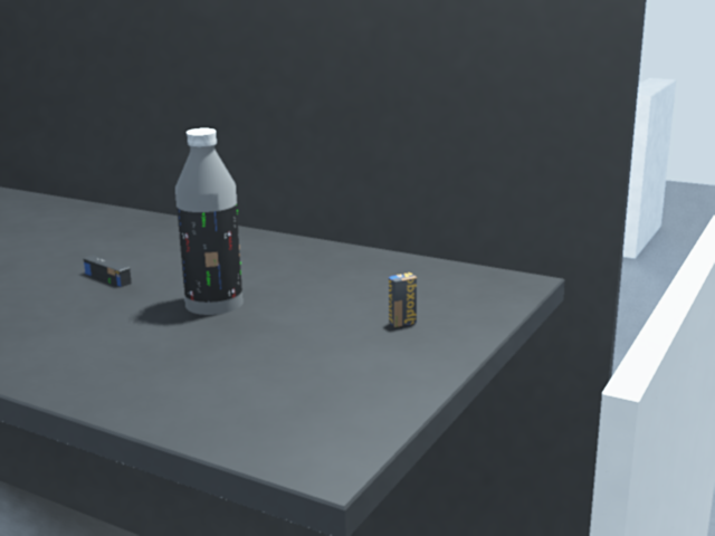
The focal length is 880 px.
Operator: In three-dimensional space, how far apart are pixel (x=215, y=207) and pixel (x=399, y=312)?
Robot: 0.227 m
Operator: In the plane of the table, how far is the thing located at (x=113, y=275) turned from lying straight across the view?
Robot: 40°
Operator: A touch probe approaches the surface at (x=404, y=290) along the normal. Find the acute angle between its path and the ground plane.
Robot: 0°
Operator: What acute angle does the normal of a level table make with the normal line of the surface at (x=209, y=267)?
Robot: 90°
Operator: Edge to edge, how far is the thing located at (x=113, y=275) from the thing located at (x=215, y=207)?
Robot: 0.099 m
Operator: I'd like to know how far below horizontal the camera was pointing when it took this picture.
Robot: 20°
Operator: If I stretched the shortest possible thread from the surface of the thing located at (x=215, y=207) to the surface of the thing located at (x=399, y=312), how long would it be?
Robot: 0.176 m
